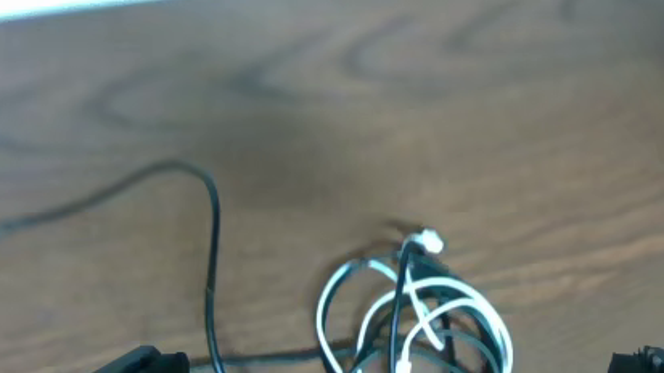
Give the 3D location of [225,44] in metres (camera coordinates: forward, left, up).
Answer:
(0.458, 0.088, 0.120)

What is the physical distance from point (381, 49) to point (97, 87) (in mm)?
234

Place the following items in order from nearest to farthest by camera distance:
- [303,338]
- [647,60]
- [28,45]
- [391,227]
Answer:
1. [303,338]
2. [391,227]
3. [28,45]
4. [647,60]

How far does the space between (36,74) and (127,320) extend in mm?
208

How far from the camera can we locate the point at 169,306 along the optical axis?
0.369m

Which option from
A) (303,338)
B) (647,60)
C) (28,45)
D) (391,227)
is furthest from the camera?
(647,60)

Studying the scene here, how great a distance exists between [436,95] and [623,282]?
8.75 inches

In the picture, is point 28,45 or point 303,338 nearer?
point 303,338

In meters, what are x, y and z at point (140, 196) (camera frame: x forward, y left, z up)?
(0.399, 0.136, -0.008)

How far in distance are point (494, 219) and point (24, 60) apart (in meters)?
0.388

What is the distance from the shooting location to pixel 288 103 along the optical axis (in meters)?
0.440

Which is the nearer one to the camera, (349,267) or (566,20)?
(349,267)

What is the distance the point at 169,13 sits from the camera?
1.530ft

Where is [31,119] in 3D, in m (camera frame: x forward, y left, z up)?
(0.417, 0.220, 0.049)

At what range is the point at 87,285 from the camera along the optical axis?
1.217ft

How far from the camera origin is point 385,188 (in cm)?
41.6

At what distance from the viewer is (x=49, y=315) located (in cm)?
36.1

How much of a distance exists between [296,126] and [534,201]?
20.7 centimetres

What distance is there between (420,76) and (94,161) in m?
0.270

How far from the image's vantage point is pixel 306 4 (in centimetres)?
48.3

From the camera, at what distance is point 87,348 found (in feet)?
1.165

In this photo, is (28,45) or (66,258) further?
(28,45)

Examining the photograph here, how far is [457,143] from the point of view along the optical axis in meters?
0.438
